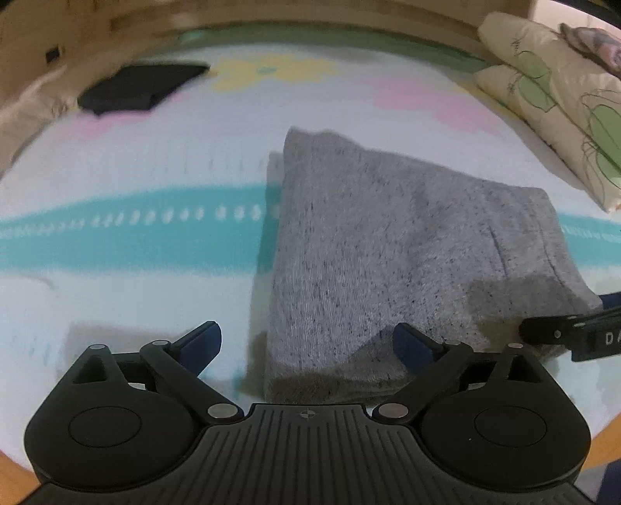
the point at x=122, y=105 depth from viewpoint: 39.3 cm
measured depth of the point at x=269, y=33: 78.6 cm
3D distance between the point at x=65, y=190 and the point at x=277, y=160: 28.4 cm
depth reading for the point at x=277, y=160: 29.3 cm
nearest pick (the point at x=65, y=190, the point at x=298, y=75): the point at x=65, y=190
